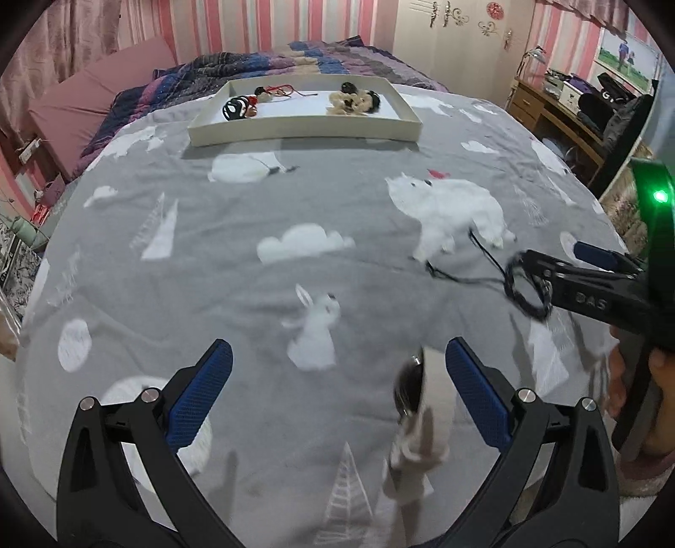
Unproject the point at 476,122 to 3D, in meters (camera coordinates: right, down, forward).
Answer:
(0.291, -0.306, 0.425)

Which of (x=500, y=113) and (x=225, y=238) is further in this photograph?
(x=500, y=113)

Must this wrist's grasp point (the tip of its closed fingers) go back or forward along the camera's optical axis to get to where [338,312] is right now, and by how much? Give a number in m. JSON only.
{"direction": "forward", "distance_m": 0.062}

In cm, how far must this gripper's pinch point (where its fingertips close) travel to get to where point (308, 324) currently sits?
6.0

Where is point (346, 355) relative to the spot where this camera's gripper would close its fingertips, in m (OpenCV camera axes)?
(0.007, 0.025, 0.045)

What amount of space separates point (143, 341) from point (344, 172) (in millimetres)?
267

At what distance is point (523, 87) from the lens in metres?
1.46

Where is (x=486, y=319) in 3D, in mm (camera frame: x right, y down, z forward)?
(127, 43, 193)

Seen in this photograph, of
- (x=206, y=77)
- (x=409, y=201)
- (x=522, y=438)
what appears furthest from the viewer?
(x=206, y=77)

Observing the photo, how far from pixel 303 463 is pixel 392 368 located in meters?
0.09

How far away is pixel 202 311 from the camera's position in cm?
18.5

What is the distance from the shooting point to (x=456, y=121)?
41.5 cm

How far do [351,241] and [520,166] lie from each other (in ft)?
1.21

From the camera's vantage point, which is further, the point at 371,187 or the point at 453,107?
the point at 453,107

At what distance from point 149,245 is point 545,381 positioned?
1.301ft

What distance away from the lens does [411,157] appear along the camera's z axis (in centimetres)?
31.6

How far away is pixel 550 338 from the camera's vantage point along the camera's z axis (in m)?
0.18

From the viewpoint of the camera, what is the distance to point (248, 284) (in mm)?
201

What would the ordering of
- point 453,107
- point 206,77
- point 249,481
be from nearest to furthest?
point 249,481 < point 453,107 < point 206,77

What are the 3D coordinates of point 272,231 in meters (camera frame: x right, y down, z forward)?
(-0.058, -0.034, 0.232)

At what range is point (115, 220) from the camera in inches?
9.06

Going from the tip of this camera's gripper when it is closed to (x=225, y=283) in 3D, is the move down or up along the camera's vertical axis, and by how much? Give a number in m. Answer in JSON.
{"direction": "up", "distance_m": 0.023}

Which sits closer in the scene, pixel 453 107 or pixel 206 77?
pixel 453 107

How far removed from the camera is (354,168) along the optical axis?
29.1 centimetres

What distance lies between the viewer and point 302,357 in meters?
0.17

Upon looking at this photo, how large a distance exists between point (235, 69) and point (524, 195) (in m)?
1.74

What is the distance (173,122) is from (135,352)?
438 millimetres
